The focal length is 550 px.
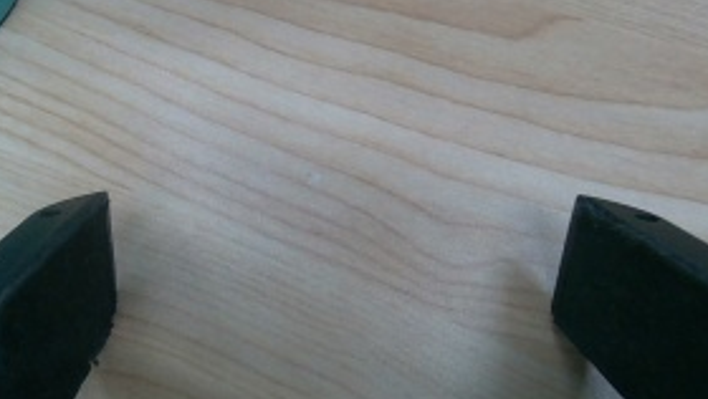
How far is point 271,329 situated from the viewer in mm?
98

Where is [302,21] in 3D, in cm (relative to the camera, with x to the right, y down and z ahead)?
(-1.3, -4.4, 13.4)

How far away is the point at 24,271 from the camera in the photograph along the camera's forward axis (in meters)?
0.059

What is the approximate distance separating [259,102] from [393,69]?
0.032 meters

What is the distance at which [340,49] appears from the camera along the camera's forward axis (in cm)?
13.1

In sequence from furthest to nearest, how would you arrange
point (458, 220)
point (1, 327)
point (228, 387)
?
point (458, 220)
point (228, 387)
point (1, 327)

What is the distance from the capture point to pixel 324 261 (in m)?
0.106

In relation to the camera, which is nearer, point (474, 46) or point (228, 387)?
point (228, 387)

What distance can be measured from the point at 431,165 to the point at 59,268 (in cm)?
7.6

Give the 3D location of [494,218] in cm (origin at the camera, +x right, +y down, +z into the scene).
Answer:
(2.7, 0.4, 11.4)

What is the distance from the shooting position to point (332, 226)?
109 mm

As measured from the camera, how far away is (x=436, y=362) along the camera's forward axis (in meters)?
0.099

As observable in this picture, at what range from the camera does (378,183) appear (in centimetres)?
11.5

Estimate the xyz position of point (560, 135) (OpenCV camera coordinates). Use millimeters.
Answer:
(44, -14, 126)

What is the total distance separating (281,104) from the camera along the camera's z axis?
122 mm

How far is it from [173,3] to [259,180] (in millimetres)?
56

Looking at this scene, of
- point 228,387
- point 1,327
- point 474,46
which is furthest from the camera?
point 474,46

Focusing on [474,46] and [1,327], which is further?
[474,46]

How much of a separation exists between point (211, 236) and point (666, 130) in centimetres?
10.1

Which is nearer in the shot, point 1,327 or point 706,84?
point 1,327

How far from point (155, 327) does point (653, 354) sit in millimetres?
77

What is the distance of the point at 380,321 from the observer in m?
0.102

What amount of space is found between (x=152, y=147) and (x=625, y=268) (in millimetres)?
89
